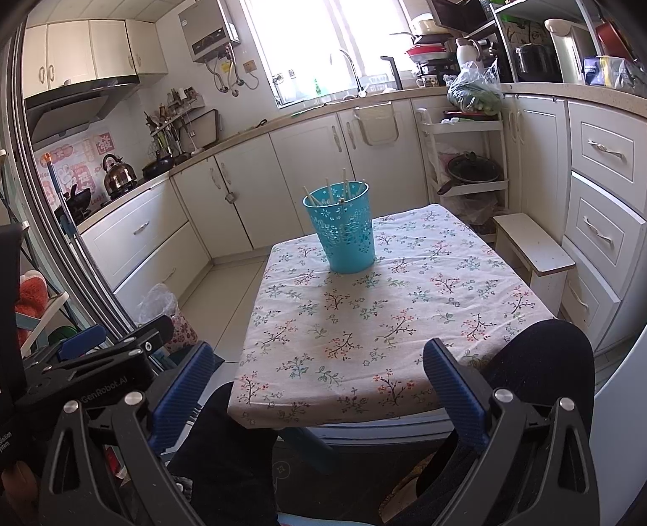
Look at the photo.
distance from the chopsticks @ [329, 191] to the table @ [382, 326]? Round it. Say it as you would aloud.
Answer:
thirty centimetres
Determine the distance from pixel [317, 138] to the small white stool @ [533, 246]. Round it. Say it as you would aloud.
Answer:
one hundred seven centimetres
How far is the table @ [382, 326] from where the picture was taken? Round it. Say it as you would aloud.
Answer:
thirty-eight centimetres
